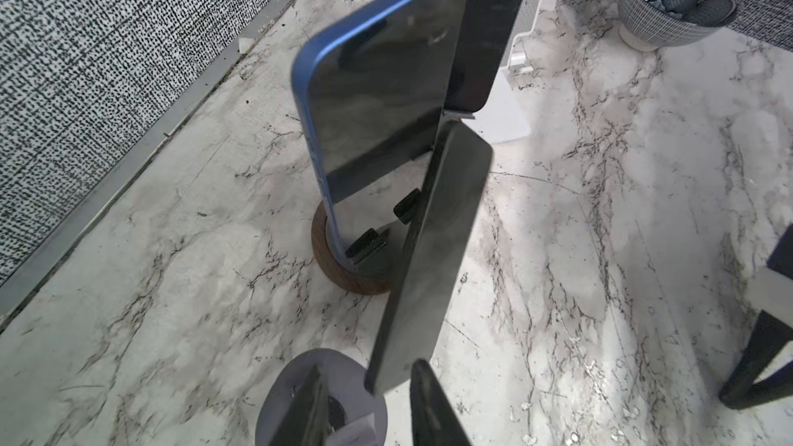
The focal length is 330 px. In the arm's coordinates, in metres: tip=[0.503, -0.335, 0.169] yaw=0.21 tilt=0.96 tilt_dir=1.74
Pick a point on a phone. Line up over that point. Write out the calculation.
Phone: at (371, 70)
Where the gripper would land: (350, 382)
Gap right in the picture: about 0.000 m
Gap up in the picture: about 0.084 m
Picture right, in the arm's axes = (cos(yaw), sin(yaw)) = (cos(0.21), sin(0.21)) = (0.978, 0.208)
Picture up, in the arm's axes = (-sin(yaw), cos(yaw)) = (-0.208, 0.978)
Move = gap right * picture right + gap up * picture up = 0.000 * (0.978, 0.208) + 0.084 * (-0.208, 0.978) = (-0.017, 0.082) m
Goal = tip + move = (0.503, -0.335) + (-0.017, 0.082) = (0.486, -0.253) m
Distance to move = sqrt((-0.017)^2 + 0.082^2) = 0.084 m
Lined up to begin with (within 0.02 m)? 0.084 >= 0.02, so no
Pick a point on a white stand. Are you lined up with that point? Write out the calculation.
White stand: at (501, 124)
Where the gripper would land: (350, 382)
Gap right in the picture: about 0.146 m
Gap up in the picture: about 0.209 m
Picture right, in the arm's axes = (cos(yaw), sin(yaw)) = (cos(0.21), sin(0.21)) = (0.978, 0.208)
Picture up, in the arm's axes = (-sin(yaw), cos(yaw)) = (-0.208, 0.978)
Move = gap right * picture right + gap up * picture up = 0.146 * (0.978, 0.208) + 0.209 * (-0.208, 0.978) = (0.099, 0.235) m
Goal = tip + move = (0.503, -0.335) + (0.099, 0.235) = (0.602, -0.100) m
Distance to move = sqrt(0.099^2 + 0.235^2) = 0.255 m
Lined up (within 0.02 m)? 0.255 >= 0.02, so no
